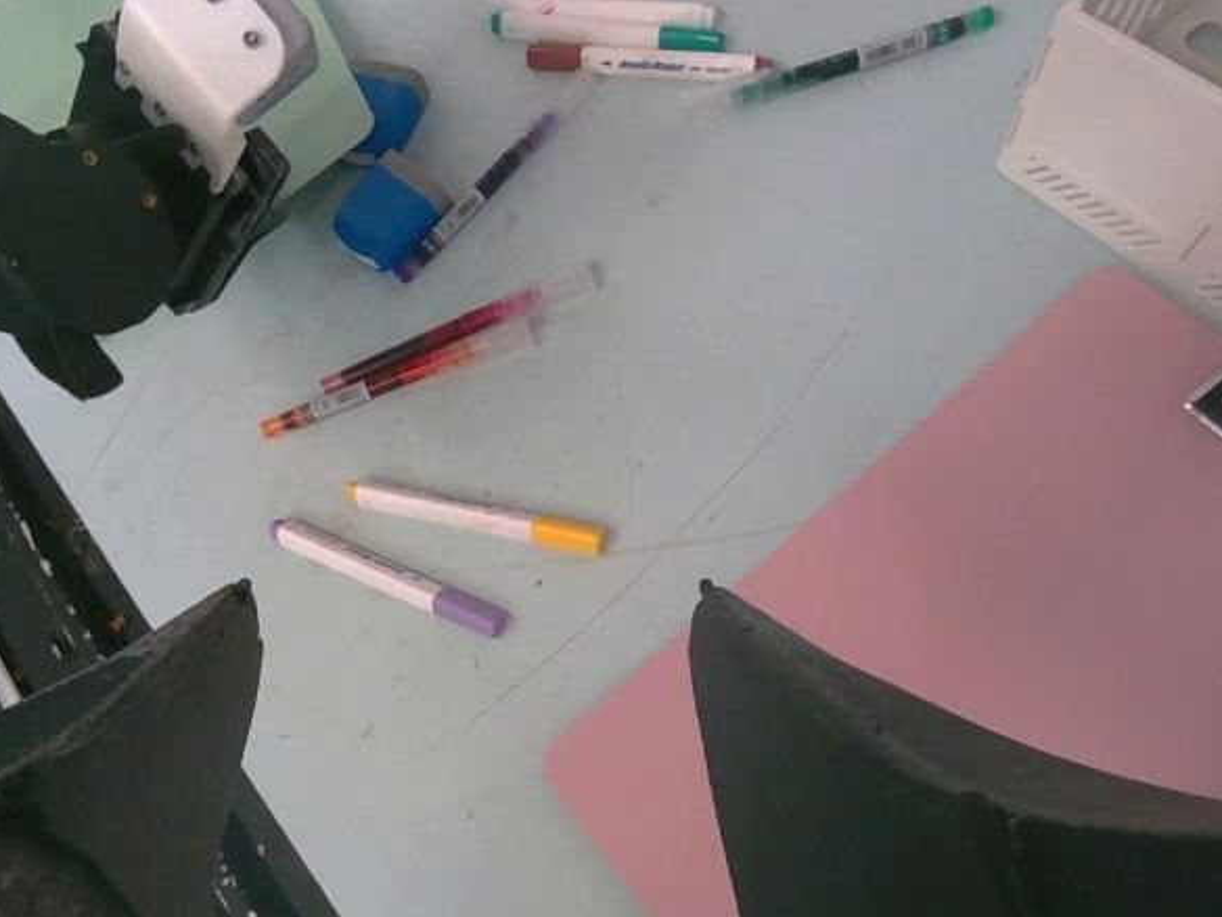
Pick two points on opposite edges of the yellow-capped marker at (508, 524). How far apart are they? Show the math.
Physical span ≈ 12.1 cm
Endpoints: (348, 492), (603, 543)
Apparent span = √((603 − 348)² + (543 − 492)²) = 260 px
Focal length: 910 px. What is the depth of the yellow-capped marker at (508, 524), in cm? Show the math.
Distance from the camera = focal length × physical span / apparent span = 910 × 12.1 / 260 = 42.4 cm
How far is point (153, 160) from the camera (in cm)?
30.1
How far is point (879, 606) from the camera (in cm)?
35.3
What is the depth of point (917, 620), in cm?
34.8
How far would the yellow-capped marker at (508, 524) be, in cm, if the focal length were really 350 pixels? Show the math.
Distance from the camera = focal length × physical span / apparent span = 350 × 12.1 / 260 = 16.3 cm
